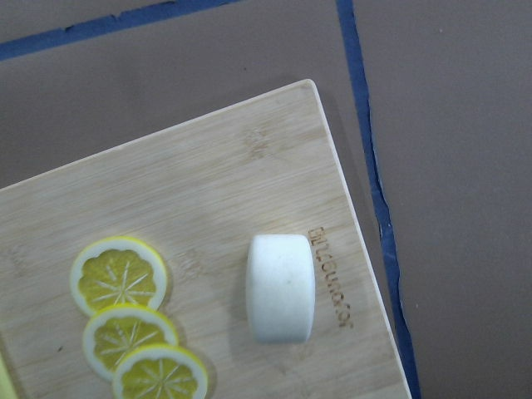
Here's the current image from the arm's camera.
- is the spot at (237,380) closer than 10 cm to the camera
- nope
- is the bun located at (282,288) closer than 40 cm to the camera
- yep
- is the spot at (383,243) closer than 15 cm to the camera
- nope
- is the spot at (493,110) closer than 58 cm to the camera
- yep
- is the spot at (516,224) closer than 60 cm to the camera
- yep
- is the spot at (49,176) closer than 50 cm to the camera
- yep
